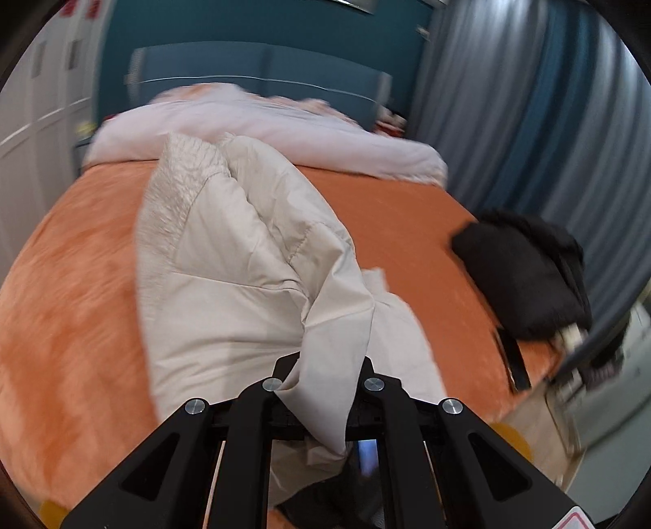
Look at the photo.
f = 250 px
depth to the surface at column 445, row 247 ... 714 mm.
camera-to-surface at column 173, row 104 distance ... 705 mm.
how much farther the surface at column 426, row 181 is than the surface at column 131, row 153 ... 502 mm.
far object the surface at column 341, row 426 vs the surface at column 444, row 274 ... The surface at column 444, row 274.
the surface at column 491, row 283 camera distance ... 542 mm.
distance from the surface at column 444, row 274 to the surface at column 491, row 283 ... 132 mm.
